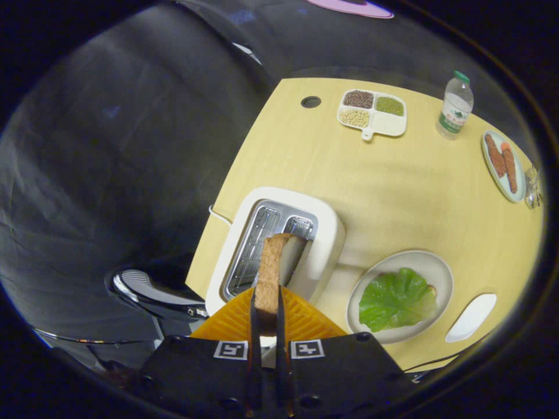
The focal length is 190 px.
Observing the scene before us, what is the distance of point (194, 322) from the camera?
25.08 inches

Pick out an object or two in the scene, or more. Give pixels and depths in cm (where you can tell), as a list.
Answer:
- counter [404,192]: 30.9 cm
- bread beneath [432,288]

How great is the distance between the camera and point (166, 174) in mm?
555

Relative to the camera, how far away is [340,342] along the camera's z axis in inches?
2.45

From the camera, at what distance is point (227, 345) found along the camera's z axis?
6.0cm

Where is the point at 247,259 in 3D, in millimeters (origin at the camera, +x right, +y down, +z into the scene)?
(-40, 74, 234)

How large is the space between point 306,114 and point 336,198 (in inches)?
11.19

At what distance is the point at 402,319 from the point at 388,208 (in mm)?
238

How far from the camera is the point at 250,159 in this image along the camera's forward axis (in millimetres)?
486

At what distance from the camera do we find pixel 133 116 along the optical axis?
36.1cm

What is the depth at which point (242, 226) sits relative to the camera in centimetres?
22.7

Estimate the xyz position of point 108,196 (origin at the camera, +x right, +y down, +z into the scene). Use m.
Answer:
(-0.528, -0.055, 0.413)

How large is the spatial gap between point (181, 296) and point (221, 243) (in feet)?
0.780

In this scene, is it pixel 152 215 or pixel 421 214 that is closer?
pixel 421 214

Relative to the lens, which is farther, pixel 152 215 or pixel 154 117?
pixel 152 215

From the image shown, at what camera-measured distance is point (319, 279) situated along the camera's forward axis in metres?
0.175

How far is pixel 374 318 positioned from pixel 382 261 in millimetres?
121

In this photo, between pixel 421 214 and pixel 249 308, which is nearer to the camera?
pixel 249 308
